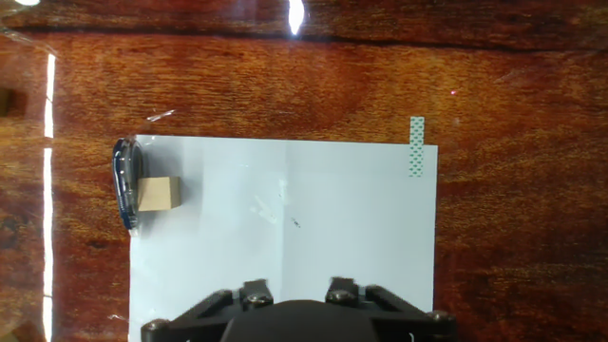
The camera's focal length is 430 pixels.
The camera sees the surface at 246,270 at a depth of 418 mm.
The estimated depth of the surface at 253,53 from the camera is 419 mm.
From the lens, the surface at 333,172 is about 417 mm away.
Judging by eye, the surface at 511,168 is 417 mm from the camera.
